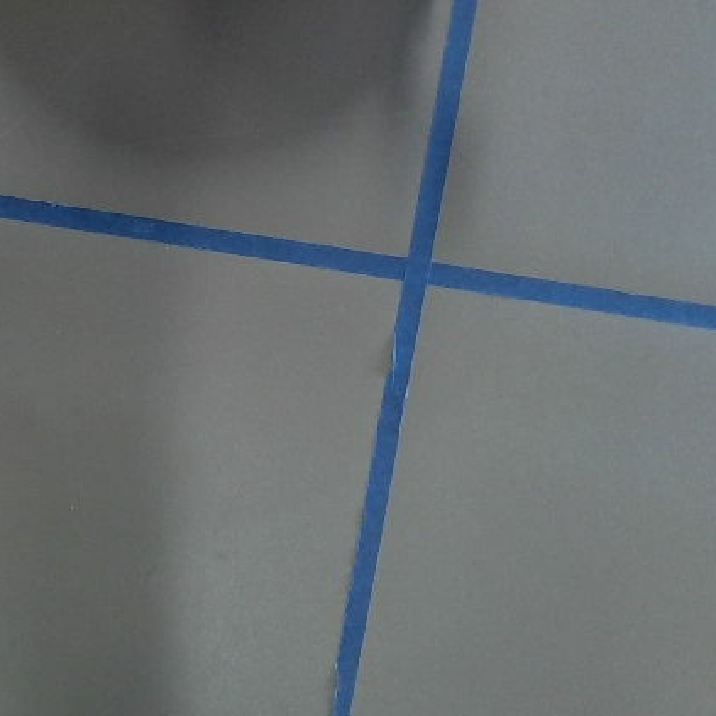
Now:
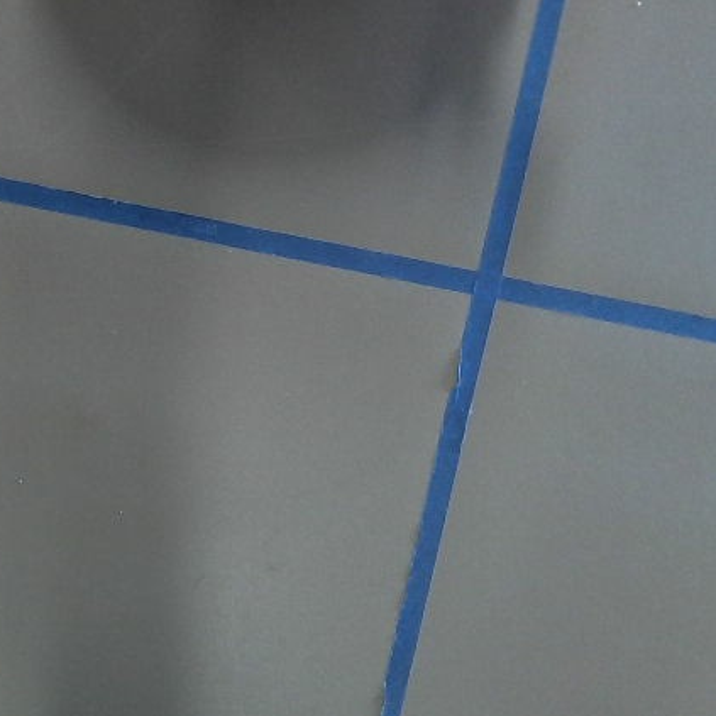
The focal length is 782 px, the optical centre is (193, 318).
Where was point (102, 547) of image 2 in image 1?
[55, 543]
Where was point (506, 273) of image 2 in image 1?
[435, 258]
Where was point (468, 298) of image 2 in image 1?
[399, 284]
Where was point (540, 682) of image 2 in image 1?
[488, 657]
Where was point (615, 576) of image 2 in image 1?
[555, 549]
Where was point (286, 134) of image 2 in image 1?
[217, 132]
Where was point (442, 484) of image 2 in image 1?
[383, 467]
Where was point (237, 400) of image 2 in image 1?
[181, 393]
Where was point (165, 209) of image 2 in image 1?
[102, 210]
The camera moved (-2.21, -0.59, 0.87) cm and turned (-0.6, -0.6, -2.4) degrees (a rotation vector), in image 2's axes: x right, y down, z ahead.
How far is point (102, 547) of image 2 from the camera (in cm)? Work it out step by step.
Match in image 1: (55, 543)
Lens distortion: small
Corrected for the turn = (55, 543) rotated by (0.6, 0.6, 2.4) degrees = (55, 528)
Shift in x = 55 - 102 = -47 px
Pixels from centre = 55 - 193 = -138 px
Depth = (focal length · move right - pixels from centre · move ahead) / shift = (782 · (-2.21) - (-138) · 0.87) / (-47) = (-1728.22 - (-120.06)) / (-47) = -1608.16 / (-47) = 34.2 cm
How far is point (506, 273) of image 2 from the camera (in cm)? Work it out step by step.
Match in image 1: (435, 258)
Lens distortion: small
Corrected for the turn = (435, 258) rotated by (0.6, 0.6, 2.4) degrees = (447, 260)
Shift in x = 447 - 506 = -59 px
Pixels from centre = 447 - 193 = 254 px
Depth = (focal length · move right - pixels from centre · move ahead) / shift = (782 · (-2.21) - 254 · 0.87) / (-59) = (-1728.22 - 220.98) / (-59) = -1949.2 / (-59) = 33.0 cm
